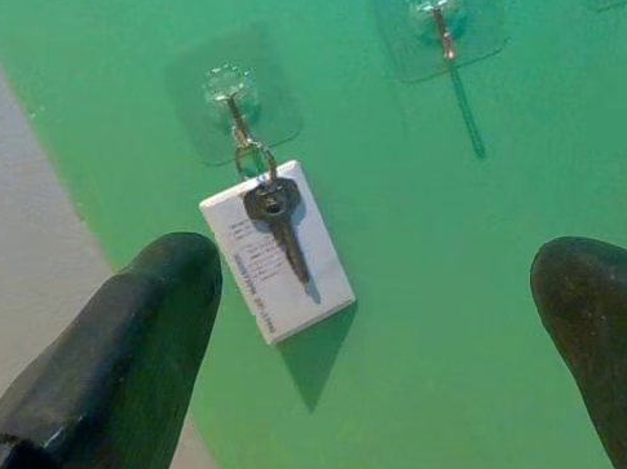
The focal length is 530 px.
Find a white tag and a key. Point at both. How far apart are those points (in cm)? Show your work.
White tag: at (285, 305), depth ≈ 26.3 cm
Key: at (270, 204), depth ≈ 24.6 cm
Difference across the image ≈ 5.0 cm
Depth difference = 26.3 − 24.6 = 1.7 cm
Total distance = √(difference across the image² + depth difference²) = √(5.0² + 1.7²) = 5.3 cm
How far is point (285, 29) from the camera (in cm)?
23.0
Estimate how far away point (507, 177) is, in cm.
25.4
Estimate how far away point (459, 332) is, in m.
0.281
